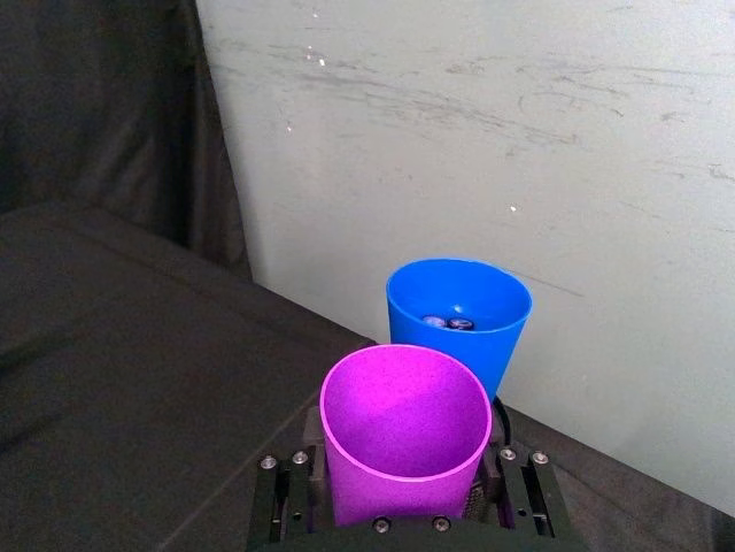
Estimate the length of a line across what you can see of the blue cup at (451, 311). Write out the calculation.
Real size ≈ 6.2 cm
Edge pixels: (388, 280), (514, 343)
Size in pixels = sqrt((514 - 388)^2 + (343 - 280)^2) = 141 px
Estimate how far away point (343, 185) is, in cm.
74.7
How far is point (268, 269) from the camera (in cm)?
101.3
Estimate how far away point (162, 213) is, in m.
0.83
